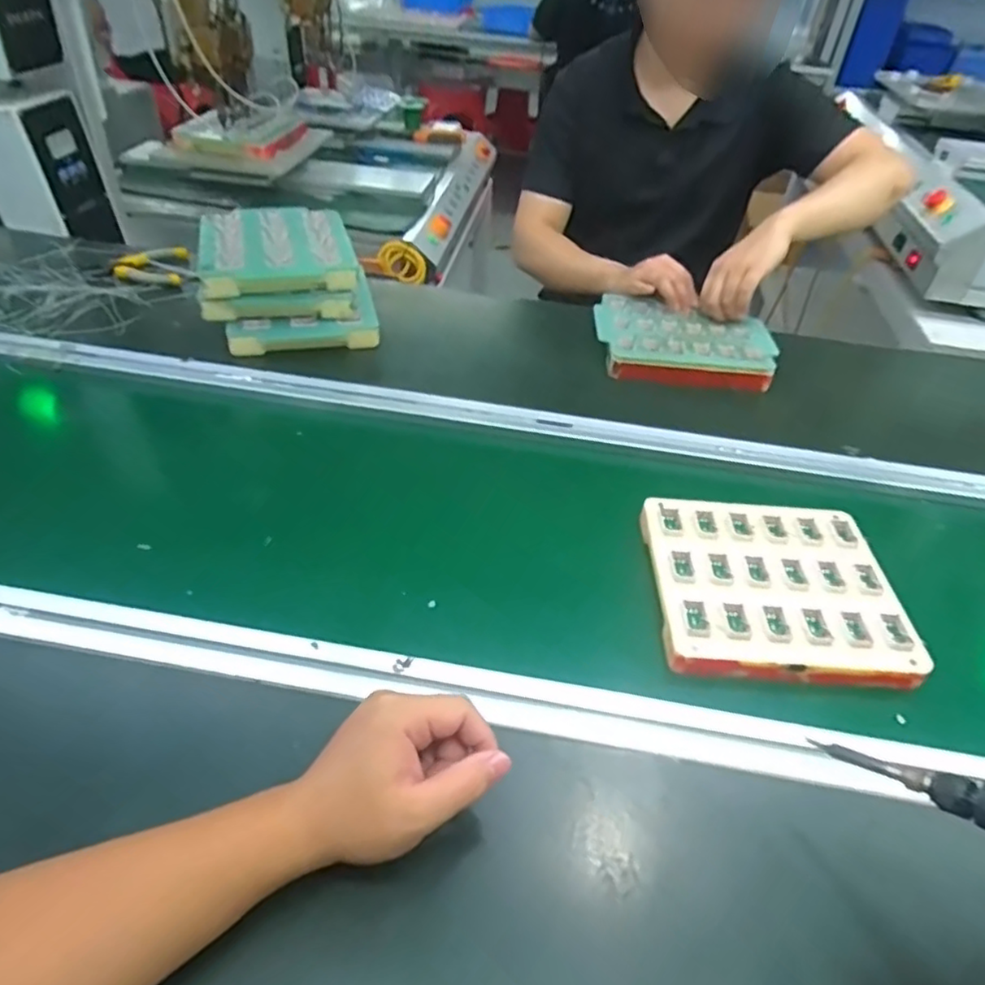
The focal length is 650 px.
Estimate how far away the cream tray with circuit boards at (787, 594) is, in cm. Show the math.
Opposite edges: (662, 640), (932, 658)
Physical span ≈ 23.7 cm
Span in the image = √((932 − 662)² + (658 − 640)²) = 271 px
Distance = focal length × physical span ÷ span in the image = 650 × 23.7 ÷ 271 = 56.8 cm
